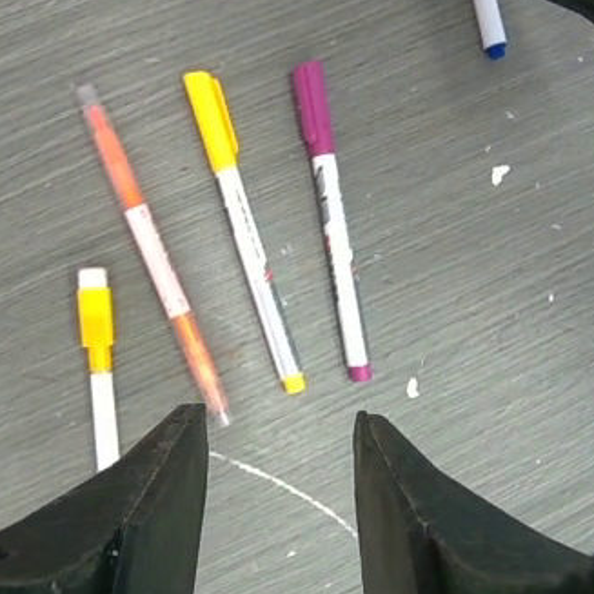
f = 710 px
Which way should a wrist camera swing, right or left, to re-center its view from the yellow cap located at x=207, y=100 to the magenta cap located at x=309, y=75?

right

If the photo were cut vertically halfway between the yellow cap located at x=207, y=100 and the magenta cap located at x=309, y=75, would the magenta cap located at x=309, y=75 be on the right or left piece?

right

